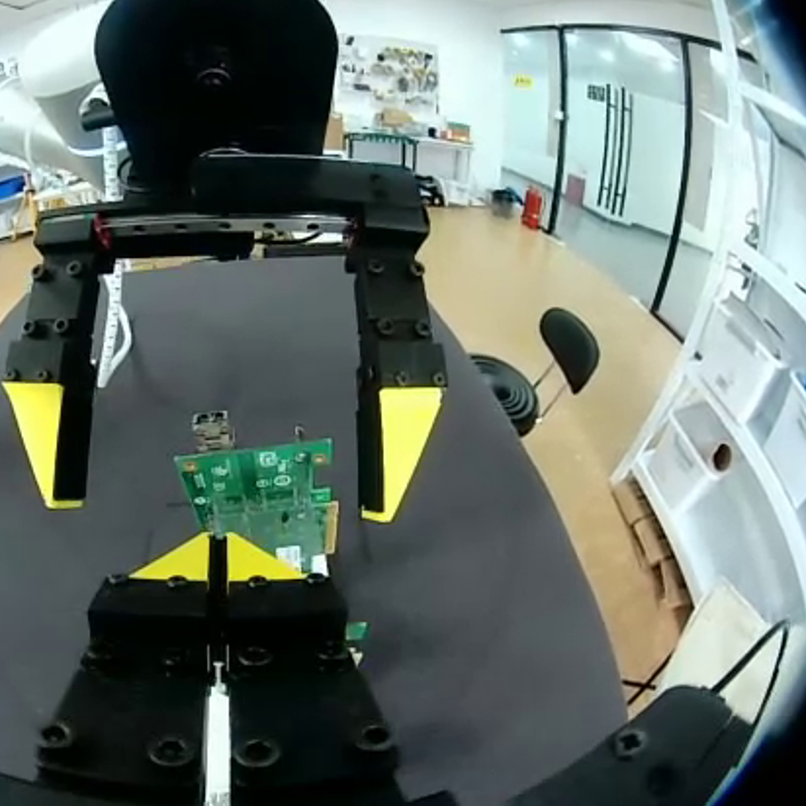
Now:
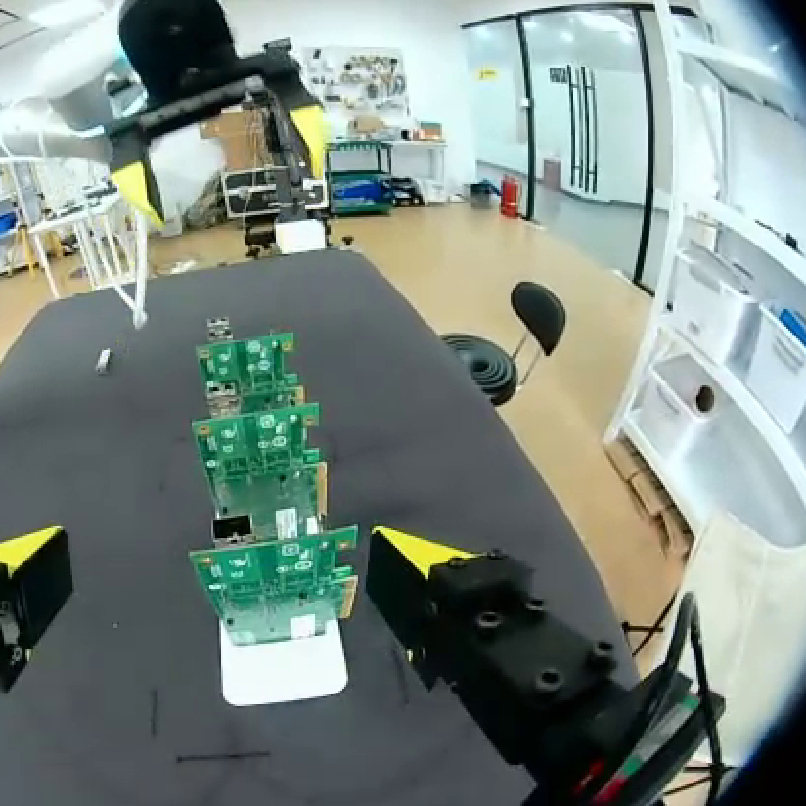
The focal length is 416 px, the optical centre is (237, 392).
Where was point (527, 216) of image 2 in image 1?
[548, 229]
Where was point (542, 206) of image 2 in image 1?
[564, 221]
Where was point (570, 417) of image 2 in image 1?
[579, 450]
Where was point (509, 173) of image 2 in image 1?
[534, 184]
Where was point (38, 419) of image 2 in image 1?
[0, 446]
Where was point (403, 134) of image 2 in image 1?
[431, 131]
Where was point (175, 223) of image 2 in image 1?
hidden
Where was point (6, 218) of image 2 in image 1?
[15, 181]
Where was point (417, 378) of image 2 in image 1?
[465, 447]
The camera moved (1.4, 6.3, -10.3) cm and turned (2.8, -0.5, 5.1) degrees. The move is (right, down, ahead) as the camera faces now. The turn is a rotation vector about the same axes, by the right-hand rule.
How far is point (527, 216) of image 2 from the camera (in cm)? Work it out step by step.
Same point in image 1: (548, 229)
Lens distortion: too large to triangulate
Depth by eye ≈ 318.9 cm
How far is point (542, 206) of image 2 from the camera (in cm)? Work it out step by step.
Same point in image 1: (564, 221)
Lens distortion: too large to triangulate
Depth by eye ≈ 319.0 cm
